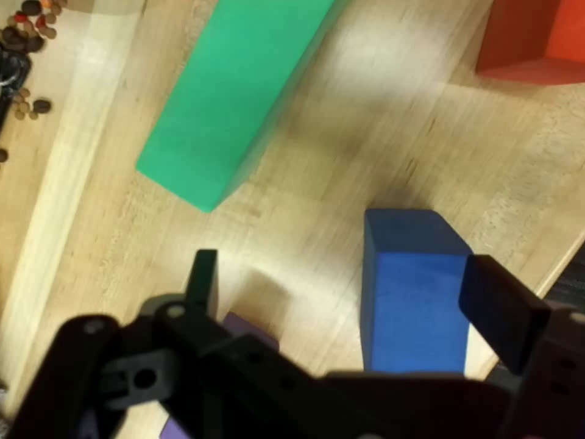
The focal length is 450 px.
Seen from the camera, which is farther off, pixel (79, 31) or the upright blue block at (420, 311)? pixel (79, 31)
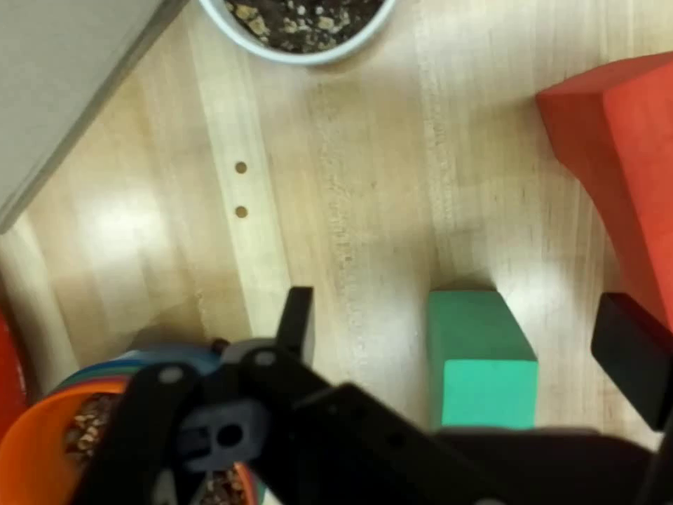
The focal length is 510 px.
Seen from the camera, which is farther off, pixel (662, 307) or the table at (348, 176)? table at (348, 176)
